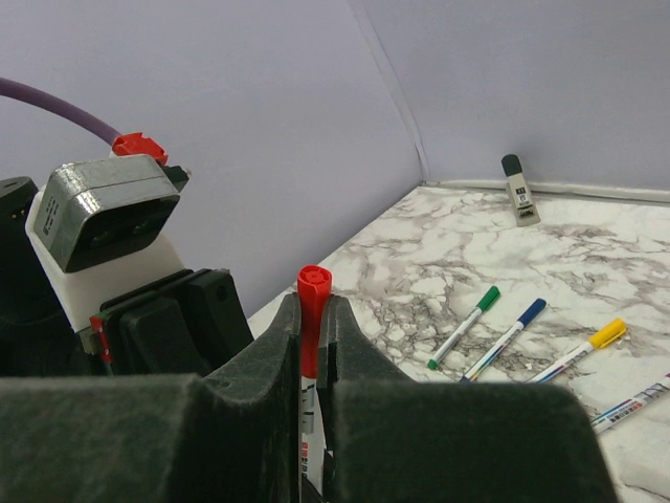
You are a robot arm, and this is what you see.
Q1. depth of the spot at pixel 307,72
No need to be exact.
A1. 75 cm.

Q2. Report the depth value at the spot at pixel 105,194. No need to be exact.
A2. 15 cm.

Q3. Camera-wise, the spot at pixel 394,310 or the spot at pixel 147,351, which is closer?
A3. The spot at pixel 147,351.

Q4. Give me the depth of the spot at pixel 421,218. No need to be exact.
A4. 78 cm.

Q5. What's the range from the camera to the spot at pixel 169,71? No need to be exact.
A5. 63 cm.

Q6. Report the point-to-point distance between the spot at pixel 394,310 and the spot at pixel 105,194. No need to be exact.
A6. 48 cm.

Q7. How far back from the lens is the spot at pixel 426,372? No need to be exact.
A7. 47 cm.

